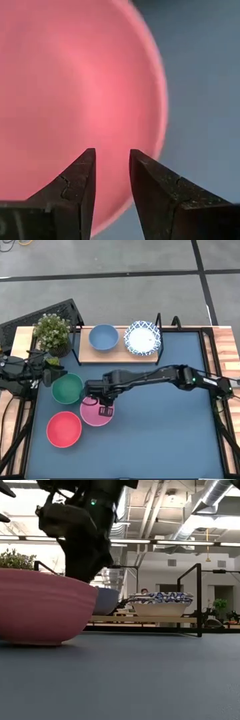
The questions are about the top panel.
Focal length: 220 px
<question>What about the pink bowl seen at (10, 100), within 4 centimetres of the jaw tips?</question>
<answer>No.</answer>
